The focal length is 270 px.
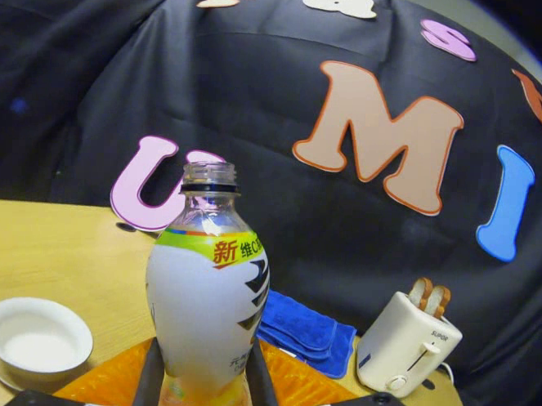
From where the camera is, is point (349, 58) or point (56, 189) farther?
point (56, 189)

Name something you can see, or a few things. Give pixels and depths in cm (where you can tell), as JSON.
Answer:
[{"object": "white teacup", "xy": [37, 337], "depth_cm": 13.9}, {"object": "uncapped clear plastic bottle", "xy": [207, 298]}, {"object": "white toaster", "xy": [407, 344], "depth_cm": 34.1}, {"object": "folded blue towel", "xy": [306, 328], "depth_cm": 45.3}]

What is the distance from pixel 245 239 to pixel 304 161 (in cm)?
53.2

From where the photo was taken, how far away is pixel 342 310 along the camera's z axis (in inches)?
24.80

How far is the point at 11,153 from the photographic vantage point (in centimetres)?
49.7

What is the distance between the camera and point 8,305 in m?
0.13

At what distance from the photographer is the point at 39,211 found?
0.47 metres

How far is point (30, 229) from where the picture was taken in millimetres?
369

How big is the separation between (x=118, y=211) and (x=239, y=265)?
746mm

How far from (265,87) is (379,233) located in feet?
1.76

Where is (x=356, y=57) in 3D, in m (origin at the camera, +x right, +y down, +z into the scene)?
(0.272, -0.469, 0.603)

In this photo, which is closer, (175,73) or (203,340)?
(203,340)

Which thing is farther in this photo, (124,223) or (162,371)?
(124,223)

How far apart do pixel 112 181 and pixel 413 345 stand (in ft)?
3.17

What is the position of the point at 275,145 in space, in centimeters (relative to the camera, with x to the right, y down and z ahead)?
(1.6, -17.3, 68.2)

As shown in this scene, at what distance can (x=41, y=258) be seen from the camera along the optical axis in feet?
1.01

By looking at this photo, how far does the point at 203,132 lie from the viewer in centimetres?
76.9

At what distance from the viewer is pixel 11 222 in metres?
0.35
